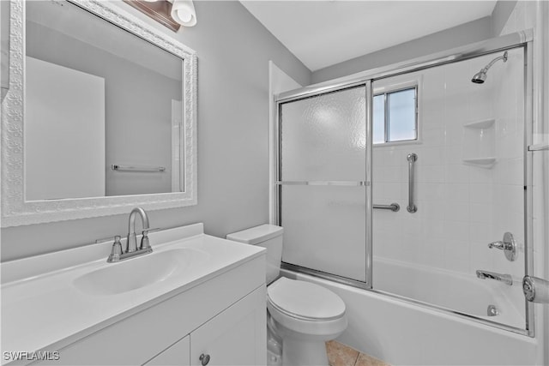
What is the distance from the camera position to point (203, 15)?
1.39 meters

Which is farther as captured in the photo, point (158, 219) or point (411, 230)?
point (411, 230)

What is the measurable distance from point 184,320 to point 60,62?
106 centimetres

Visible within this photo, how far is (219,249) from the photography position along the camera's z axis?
1067mm

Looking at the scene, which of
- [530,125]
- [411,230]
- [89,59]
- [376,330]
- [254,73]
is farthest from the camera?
[411,230]

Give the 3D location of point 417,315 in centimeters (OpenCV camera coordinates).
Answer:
(88, 81, 138)

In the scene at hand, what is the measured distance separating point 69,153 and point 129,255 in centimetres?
46

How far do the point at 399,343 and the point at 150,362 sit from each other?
149 centimetres

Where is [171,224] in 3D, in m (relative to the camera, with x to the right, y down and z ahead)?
(-0.55, 0.22, 1.20)

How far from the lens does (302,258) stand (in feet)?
6.32

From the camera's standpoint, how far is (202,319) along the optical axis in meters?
0.79

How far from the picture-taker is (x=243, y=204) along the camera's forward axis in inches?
67.0

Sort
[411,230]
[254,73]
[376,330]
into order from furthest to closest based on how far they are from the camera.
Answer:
[411,230]
[254,73]
[376,330]

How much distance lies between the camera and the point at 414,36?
81.7 inches

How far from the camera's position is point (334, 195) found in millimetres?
1775

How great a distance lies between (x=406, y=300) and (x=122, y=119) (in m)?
1.91

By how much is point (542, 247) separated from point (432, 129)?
1296 millimetres

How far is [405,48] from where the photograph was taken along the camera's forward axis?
7.15 feet

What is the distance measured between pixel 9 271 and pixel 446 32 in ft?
10.3

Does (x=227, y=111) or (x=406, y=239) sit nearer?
(x=227, y=111)

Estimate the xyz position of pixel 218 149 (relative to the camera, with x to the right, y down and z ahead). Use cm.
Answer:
(-37, -22, 148)

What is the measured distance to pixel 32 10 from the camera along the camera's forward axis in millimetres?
804

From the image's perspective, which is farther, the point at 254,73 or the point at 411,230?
the point at 411,230
